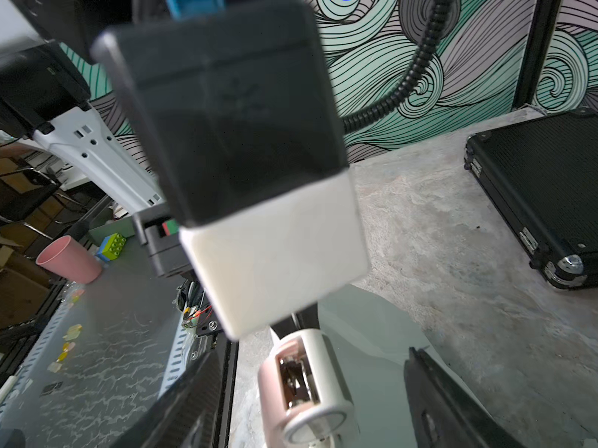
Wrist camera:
Query: Tell me how much more distant the spot at pixel x=422, y=26 is than the spot at pixel x=458, y=266.
A. 3 inches
B. 8 inches
C. 5 inches
Result: C
Query: Does the camera see the spot at pixel x=503, y=291 from a shorter distance than the spot at pixel x=45, y=338?
A. No
B. Yes
Result: B
Query: How far does the camera sit from the spot at pixel x=88, y=246?
A. 15 inches
B. 27 inches
Result: B
Query: So how far away from us is the spot at pixel x=474, y=309 in this picture?
A. 6 inches
B. 13 inches
C. 1 inch
D. 3 inches
Result: B
Query: Along the viewing direction, how far away is the spot at pixel x=242, y=422?
A. 3 inches
B. 14 inches
C. 6 inches
D. 1 inch
Result: B
